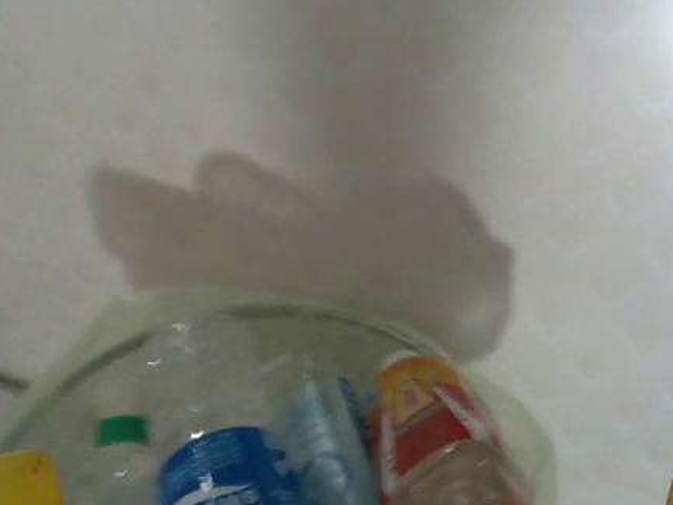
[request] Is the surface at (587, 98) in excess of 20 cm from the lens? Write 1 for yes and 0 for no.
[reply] 1
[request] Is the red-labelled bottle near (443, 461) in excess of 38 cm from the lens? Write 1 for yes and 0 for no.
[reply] 0
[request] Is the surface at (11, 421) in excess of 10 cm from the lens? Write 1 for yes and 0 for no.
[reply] 1
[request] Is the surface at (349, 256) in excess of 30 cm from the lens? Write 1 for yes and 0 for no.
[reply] 1
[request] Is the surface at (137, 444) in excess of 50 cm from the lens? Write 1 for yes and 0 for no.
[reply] 0
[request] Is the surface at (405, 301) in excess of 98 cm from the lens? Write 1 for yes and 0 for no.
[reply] 0
